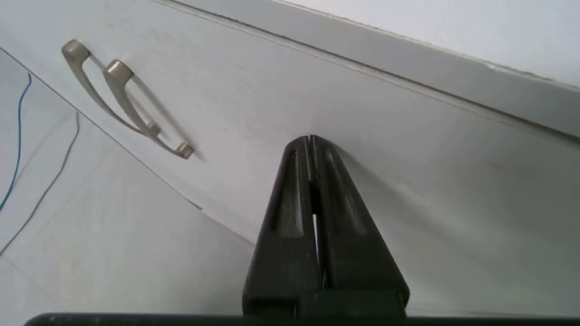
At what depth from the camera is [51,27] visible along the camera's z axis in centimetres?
22.8

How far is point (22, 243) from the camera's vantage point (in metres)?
1.07

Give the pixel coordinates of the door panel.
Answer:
(435,181)

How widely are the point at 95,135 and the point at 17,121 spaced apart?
1.339 feet

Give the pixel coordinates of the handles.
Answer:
(121, 92)

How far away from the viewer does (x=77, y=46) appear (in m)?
0.21

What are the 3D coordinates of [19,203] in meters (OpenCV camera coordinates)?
(-1.035, 0.160, 1.138)

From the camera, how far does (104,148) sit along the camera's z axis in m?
1.20

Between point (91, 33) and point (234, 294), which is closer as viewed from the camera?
point (91, 33)

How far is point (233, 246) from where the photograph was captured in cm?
97.7

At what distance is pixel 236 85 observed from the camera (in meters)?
0.16

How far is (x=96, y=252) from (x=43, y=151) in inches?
21.07

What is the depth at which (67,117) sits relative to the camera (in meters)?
1.29

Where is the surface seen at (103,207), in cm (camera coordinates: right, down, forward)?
(-68.1, 16.9, 108.8)

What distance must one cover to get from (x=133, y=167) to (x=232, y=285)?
0.59 meters

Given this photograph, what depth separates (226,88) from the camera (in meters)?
0.17

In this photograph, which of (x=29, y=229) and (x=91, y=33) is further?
(x=29, y=229)

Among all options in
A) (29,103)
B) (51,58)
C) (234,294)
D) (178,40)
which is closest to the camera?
(178,40)

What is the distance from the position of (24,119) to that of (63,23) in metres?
1.49
